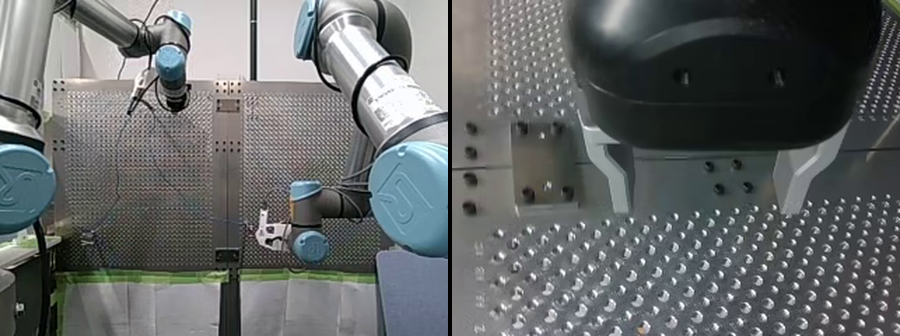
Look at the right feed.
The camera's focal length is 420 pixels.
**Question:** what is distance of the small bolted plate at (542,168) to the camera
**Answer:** 36.5 cm

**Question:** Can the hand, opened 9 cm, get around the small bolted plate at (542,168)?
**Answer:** yes

